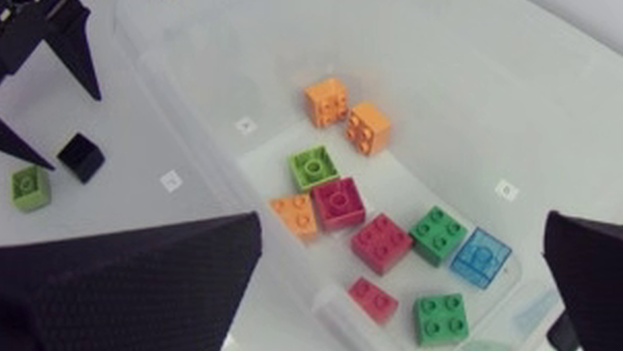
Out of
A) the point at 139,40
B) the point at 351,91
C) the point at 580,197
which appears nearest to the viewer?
the point at 139,40

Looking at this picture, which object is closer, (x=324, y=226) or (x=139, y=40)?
(x=139, y=40)

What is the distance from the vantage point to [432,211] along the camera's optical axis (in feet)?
1.113

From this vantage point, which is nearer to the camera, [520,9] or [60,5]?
[520,9]

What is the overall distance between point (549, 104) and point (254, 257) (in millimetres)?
222

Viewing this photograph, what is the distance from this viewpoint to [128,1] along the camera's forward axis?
247 millimetres

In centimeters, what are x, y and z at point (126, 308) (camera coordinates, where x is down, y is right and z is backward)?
(1.9, -2.6, -6.0)

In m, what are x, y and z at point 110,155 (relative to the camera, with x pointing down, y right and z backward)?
(-0.012, -0.186, -0.406)

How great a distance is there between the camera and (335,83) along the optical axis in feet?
1.298

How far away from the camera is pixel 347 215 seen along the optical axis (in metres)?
0.338

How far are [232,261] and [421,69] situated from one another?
262 millimetres

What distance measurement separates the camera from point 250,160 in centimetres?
39.8

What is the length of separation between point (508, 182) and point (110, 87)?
38.8 centimetres

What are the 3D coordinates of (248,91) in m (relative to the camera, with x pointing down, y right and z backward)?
(-0.063, -0.049, -0.356)

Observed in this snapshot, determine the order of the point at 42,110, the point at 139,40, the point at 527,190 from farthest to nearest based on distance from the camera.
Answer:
the point at 42,110 → the point at 527,190 → the point at 139,40

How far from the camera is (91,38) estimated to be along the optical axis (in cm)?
49.8

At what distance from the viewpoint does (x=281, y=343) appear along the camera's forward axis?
0.314 metres

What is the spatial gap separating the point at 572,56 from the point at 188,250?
0.766ft

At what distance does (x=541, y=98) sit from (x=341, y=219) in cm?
16.3

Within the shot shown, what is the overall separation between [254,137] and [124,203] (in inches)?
5.01

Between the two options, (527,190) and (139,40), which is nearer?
(139,40)

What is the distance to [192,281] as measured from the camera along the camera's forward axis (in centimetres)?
7.9

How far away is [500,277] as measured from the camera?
32.7 cm
